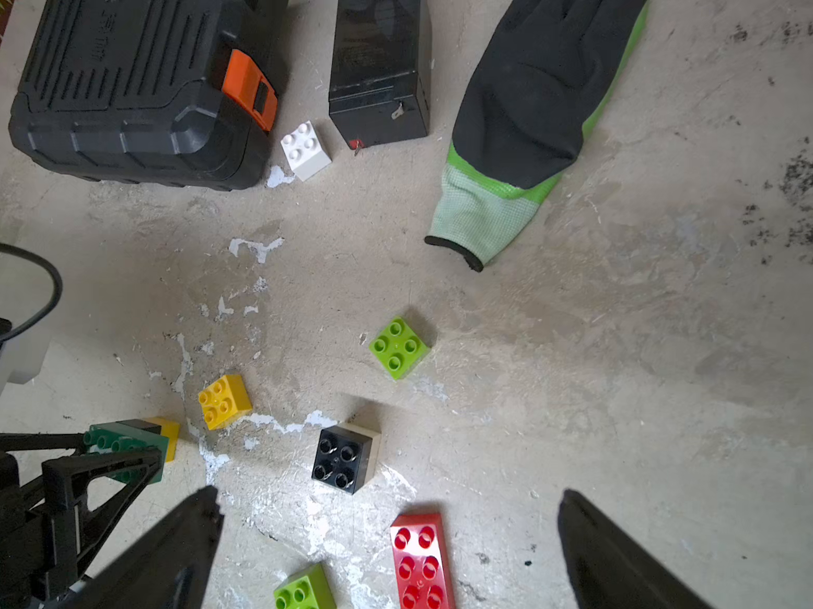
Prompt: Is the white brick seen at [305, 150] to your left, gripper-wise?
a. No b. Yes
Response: b

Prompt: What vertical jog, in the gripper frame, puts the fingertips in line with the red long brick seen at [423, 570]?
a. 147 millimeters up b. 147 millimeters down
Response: b

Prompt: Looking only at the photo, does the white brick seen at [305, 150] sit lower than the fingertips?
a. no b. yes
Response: a

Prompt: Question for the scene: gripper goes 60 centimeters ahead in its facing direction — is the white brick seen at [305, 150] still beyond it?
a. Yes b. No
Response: b

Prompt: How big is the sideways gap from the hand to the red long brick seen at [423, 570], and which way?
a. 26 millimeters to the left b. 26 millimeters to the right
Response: b

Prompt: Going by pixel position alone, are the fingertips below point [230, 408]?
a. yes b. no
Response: a

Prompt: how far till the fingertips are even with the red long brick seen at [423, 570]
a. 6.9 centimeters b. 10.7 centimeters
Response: a

